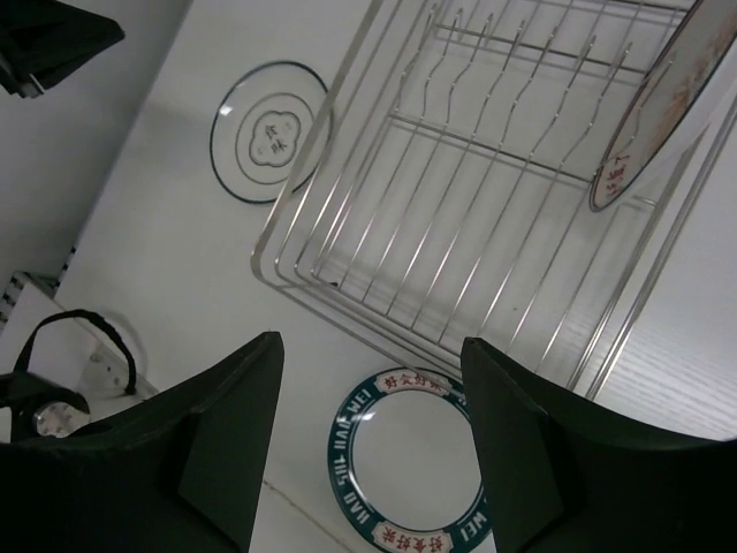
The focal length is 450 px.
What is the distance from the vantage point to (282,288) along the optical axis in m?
0.531

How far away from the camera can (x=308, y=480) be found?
0.485m

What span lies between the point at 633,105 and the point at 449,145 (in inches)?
6.85

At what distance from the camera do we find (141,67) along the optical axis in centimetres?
75.1

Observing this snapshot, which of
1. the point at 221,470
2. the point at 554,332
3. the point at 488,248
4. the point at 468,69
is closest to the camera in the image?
the point at 221,470

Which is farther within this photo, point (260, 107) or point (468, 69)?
point (260, 107)

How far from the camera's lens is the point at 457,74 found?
0.493 meters

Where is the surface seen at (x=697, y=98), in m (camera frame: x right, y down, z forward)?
(0.176, -0.101, 0.246)

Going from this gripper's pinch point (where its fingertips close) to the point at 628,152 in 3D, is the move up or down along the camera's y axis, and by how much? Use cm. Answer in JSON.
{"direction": "up", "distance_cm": 12.3}

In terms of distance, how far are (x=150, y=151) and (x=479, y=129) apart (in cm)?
47.4

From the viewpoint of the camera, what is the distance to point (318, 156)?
54.5 centimetres

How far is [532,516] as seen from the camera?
84 millimetres

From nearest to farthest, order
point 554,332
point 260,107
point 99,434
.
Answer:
point 99,434, point 554,332, point 260,107

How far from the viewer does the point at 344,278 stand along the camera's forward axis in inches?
19.83

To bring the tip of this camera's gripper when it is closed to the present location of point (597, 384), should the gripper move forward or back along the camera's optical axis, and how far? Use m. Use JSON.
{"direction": "forward", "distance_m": 0.248}

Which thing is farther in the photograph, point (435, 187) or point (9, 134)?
point (9, 134)

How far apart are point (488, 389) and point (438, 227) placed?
0.372 metres

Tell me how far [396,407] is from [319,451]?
10.1 centimetres

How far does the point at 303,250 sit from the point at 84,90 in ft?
1.598

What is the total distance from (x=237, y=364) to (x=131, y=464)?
0.179 ft

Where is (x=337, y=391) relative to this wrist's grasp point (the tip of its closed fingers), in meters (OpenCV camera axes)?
(-0.039, 0.096, 0.339)

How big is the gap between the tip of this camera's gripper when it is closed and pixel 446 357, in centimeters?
31.4

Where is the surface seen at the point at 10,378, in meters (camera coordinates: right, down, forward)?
(-0.390, 0.103, 0.477)

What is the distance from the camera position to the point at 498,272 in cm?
44.5

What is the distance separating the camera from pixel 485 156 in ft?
1.533

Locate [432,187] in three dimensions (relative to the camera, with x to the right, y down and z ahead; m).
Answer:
(0.059, -0.101, 0.484)

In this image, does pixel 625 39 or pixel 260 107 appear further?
pixel 260 107
